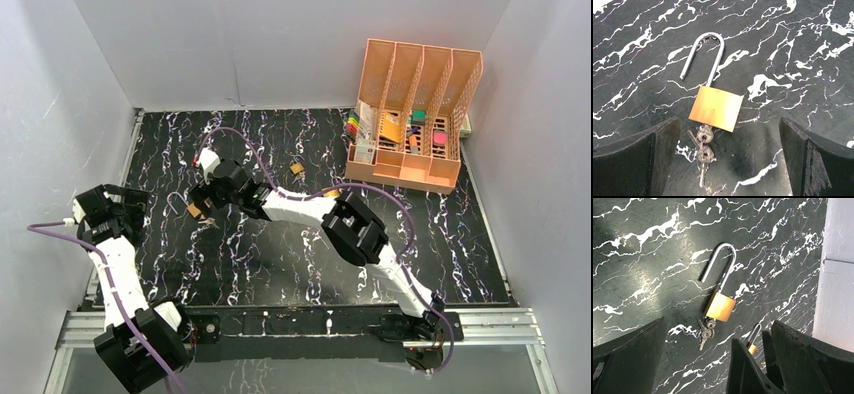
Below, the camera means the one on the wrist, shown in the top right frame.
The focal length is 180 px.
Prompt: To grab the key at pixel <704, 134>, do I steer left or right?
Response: left

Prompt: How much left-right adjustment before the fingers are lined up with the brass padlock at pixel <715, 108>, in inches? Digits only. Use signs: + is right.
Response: -0.7

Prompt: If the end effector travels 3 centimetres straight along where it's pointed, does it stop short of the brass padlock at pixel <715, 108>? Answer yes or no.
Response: yes

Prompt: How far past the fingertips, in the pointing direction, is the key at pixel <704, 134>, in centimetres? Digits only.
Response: 2.2

